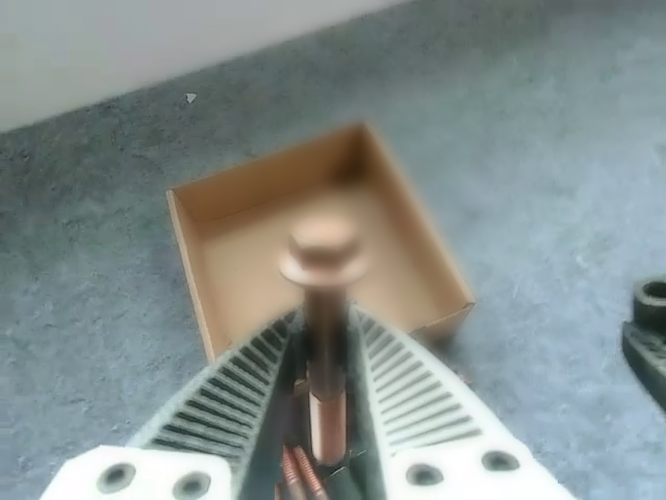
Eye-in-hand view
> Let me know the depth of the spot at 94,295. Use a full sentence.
Measured from the camera, the spot at 94,295 is 0.345 m away.
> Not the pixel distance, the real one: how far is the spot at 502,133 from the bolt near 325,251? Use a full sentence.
A string stretched from the spot at 502,133 to the bolt near 325,251 would measure 0.332 m.
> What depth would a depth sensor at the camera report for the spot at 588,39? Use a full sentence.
Along the camera's viewing axis, the spot at 588,39 is 0.427 m out.
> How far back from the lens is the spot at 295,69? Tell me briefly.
The scene depth at the spot at 295,69 is 0.439 m.
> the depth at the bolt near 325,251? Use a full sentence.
From the viewpoint of this photo, the bolt near 325,251 is 0.101 m away.
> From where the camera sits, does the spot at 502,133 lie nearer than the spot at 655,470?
No
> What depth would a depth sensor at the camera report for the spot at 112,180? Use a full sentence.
The distance from the camera to the spot at 112,180 comes out to 0.395 m.
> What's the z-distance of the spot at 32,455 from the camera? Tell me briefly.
The spot at 32,455 sits 0.293 m from the camera.
